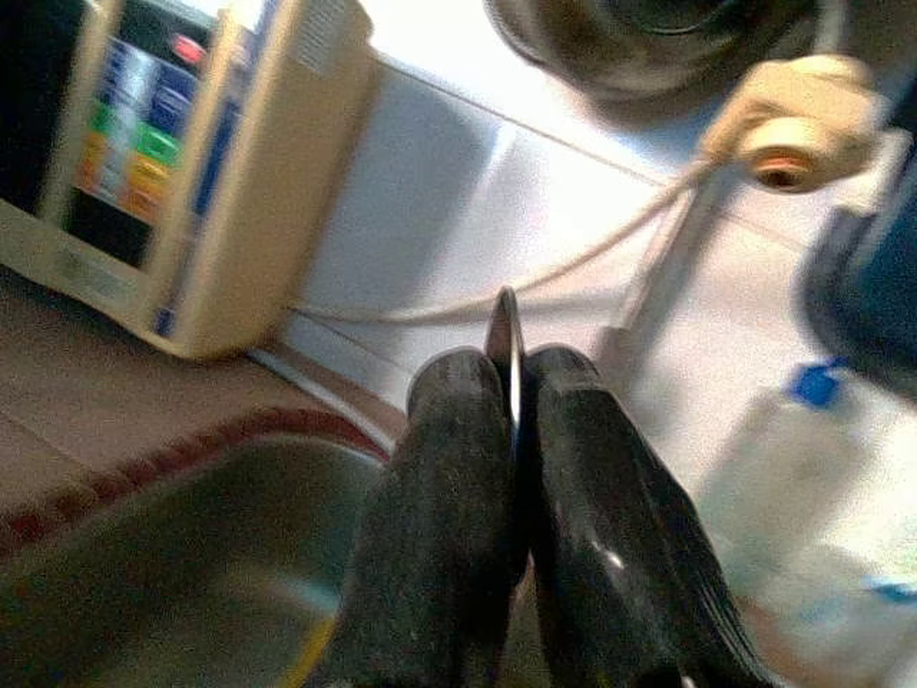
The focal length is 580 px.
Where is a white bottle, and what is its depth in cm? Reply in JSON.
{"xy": [791, 459], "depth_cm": 40.5}
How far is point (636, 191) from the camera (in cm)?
46.5
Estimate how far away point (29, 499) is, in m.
0.26
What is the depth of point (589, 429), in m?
0.07
